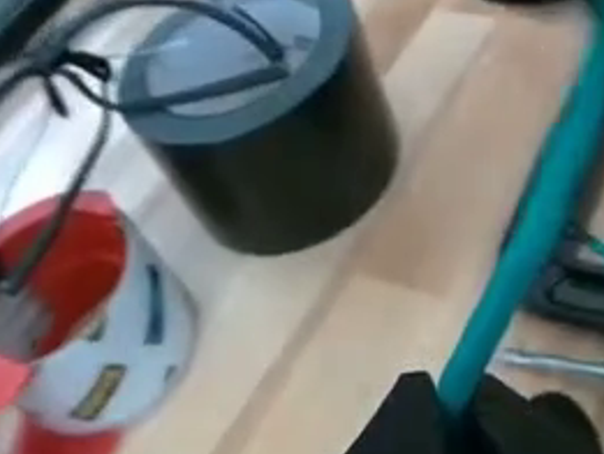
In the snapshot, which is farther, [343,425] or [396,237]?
[396,237]

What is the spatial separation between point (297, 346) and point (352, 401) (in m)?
0.037

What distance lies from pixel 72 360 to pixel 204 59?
0.132 metres

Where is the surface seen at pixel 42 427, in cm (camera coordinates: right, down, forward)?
(-10.0, 7.8, 29.5)

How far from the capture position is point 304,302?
1.038 feet

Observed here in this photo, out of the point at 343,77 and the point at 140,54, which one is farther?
the point at 140,54

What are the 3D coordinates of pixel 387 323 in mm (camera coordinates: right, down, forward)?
(34, 38, 295)

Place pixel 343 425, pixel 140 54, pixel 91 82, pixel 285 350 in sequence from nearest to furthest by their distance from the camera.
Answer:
pixel 343 425 → pixel 285 350 → pixel 140 54 → pixel 91 82

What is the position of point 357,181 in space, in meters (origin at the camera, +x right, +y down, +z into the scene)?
(0.024, -0.019, 0.320)

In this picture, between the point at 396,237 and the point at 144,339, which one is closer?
the point at 144,339

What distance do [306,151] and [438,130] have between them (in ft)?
0.279

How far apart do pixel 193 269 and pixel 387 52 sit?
0.503 ft

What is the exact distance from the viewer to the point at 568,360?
0.251 meters

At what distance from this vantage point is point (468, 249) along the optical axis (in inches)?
11.94

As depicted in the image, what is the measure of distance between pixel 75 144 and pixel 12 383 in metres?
0.208

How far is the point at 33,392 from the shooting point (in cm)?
27.8

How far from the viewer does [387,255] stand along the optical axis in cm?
31.6

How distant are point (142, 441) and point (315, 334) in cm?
8.2

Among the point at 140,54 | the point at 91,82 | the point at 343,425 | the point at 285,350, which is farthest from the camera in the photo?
the point at 91,82

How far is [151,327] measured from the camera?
29.6cm

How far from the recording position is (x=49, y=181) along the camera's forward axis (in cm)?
43.0

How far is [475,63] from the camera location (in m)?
0.370

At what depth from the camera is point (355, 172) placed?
0.316m
